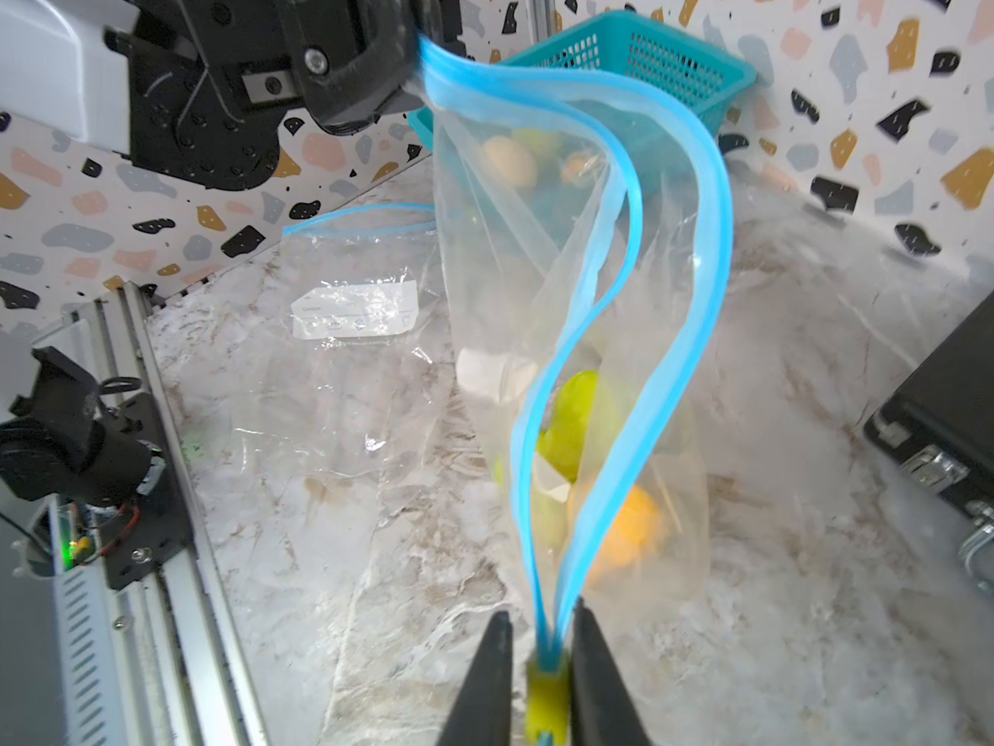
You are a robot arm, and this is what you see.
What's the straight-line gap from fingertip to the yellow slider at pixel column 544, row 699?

12 mm.

